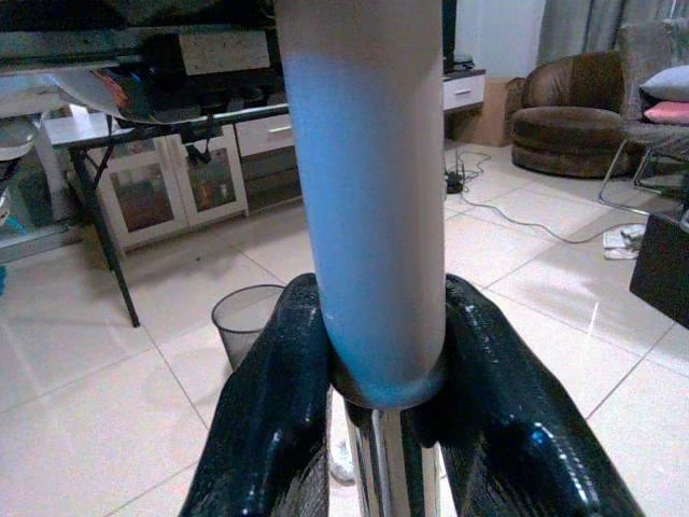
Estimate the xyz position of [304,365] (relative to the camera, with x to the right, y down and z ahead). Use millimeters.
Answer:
(-6, 16, 65)

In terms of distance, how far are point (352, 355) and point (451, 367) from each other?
0.017 metres

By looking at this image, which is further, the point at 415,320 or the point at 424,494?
the point at 424,494

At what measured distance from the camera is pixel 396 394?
72 millimetres

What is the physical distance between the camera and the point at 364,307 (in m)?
0.066

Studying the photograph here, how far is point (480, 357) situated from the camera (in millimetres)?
68

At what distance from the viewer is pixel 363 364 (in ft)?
0.231

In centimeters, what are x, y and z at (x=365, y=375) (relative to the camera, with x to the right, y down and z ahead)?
(0.4, 1.9, 7.2)

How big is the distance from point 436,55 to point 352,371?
50 millimetres

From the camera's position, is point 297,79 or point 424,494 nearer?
point 297,79

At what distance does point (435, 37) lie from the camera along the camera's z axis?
6.1cm

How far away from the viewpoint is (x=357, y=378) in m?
0.073

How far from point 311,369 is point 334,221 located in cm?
2.2

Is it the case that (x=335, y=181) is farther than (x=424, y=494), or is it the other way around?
(x=424, y=494)

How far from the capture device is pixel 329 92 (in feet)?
0.186

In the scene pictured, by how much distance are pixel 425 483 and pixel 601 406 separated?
3.877 ft

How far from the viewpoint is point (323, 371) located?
68 millimetres

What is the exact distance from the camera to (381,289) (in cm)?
6.4

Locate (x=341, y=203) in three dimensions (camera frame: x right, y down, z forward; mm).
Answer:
(0, -8, 61)

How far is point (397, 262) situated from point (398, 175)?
0.012 m
